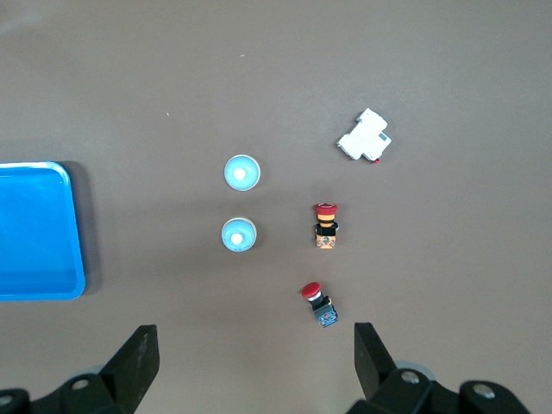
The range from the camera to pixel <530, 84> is 0.550 meters.
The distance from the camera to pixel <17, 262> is 0.656 meters.
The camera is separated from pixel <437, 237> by 0.602 meters.
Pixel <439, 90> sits 0.561 meters from the camera.
